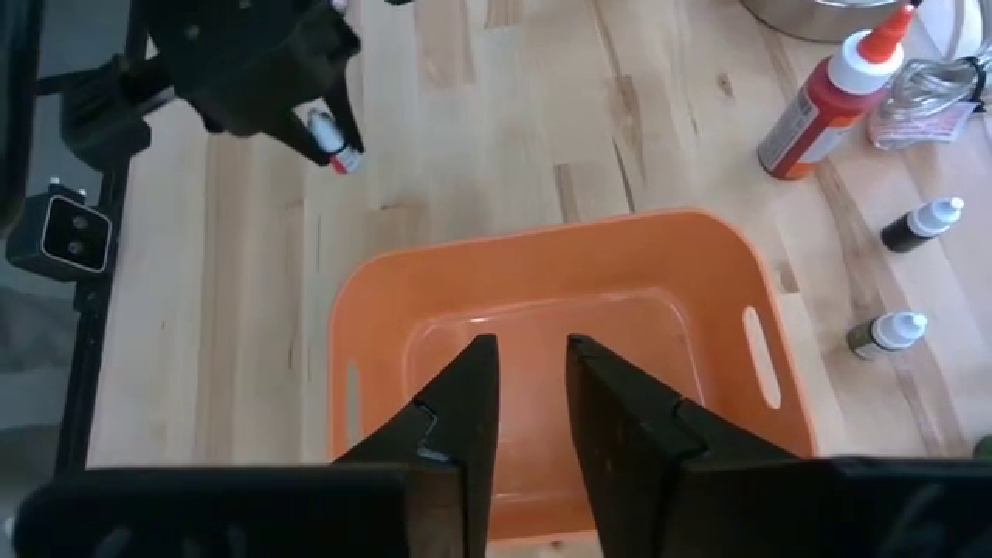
[request] Give me the fingertip distance to the white-capped bottle at pixel (x=887, y=334). Give it in centimetres.
[reply] About 24.4cm
[request] Euclidean distance, fingertips → the orange tray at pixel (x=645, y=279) in centimetres?
[reply] About 20.3cm
